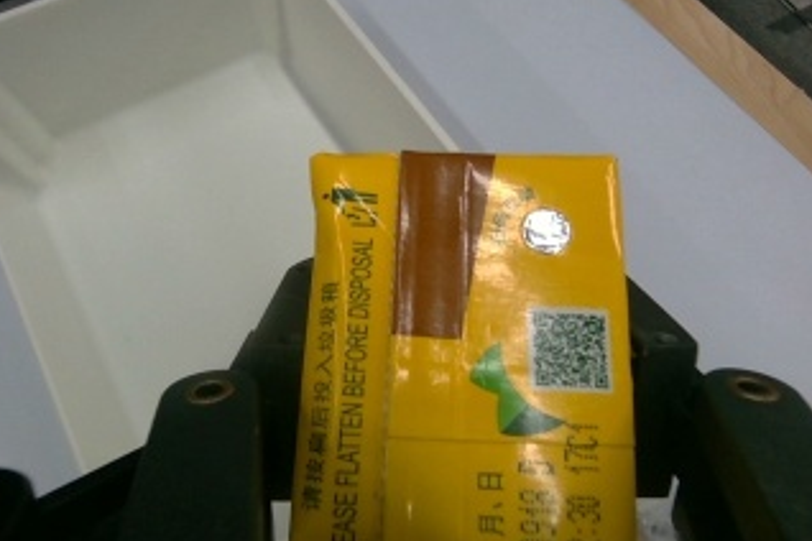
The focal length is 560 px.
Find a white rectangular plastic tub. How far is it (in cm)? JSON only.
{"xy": [134, 105], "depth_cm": 34.1}
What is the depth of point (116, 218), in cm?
31.7
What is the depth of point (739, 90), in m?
0.395
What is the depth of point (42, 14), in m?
0.278
